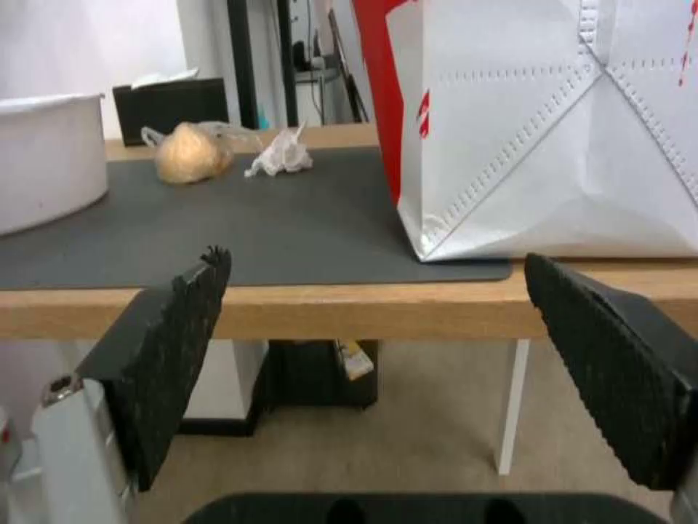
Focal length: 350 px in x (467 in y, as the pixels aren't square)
**Question:** Compared with the flat dark grey mat near (290, 217), is point (667, 468) closer to the camera?
**Answer:** Yes

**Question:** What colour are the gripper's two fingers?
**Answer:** Black

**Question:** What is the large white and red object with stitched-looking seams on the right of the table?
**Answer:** A bag

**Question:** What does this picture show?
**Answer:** A robot gripper's two dark fingers face a wooden-edged table holding a dark grey mat, a white round container, a small knotted clear bag, a crumpled white item and a large white and red bag.

**Question:** What's the z-distance of the round white bowl near (43, 157) from the camera?
**Answer:** 36.6 cm

**Question:** What's the range from the camera to the crumpled white tissue near (283, 155)?
**Answer:** 47.9 cm

